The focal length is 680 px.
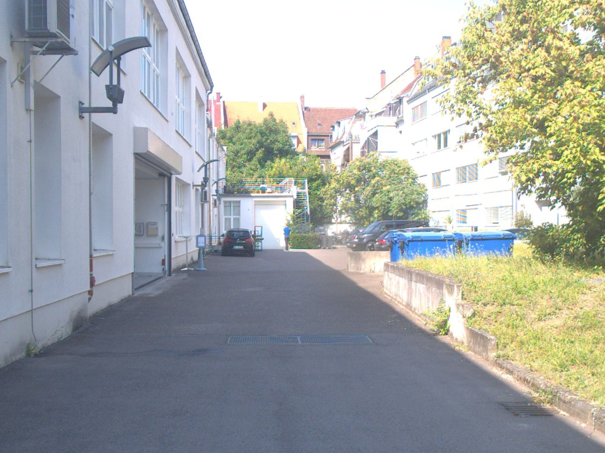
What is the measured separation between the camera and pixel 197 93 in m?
31.1

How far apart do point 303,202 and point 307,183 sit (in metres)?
1.83

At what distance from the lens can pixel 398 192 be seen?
56.3m

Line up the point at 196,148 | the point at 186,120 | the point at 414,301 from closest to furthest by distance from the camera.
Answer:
the point at 414,301 < the point at 186,120 < the point at 196,148

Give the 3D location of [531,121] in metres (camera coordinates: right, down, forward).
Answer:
(3.76, -1.65, 11.32)

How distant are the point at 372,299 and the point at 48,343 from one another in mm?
7510

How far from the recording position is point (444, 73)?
11.1 m

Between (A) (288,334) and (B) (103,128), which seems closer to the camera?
(A) (288,334)

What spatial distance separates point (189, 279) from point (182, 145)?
611 centimetres

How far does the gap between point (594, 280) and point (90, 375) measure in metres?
6.79

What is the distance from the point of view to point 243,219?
51.4 m

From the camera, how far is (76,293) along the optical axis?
406 inches

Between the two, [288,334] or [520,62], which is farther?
[520,62]

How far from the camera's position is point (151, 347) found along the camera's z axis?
899 cm

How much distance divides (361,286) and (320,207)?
148ft

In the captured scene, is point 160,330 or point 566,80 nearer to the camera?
point 160,330

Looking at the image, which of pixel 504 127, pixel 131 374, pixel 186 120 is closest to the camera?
pixel 131 374

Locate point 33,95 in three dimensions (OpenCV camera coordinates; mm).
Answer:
(-3326, -1545, 8211)

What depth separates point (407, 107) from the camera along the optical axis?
64151mm

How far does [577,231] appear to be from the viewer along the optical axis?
1118 centimetres

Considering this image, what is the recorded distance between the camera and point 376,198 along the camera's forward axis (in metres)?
56.3

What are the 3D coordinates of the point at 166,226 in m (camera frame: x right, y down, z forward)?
(-4.45, 0.01, 21.83)

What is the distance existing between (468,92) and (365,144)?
66851mm
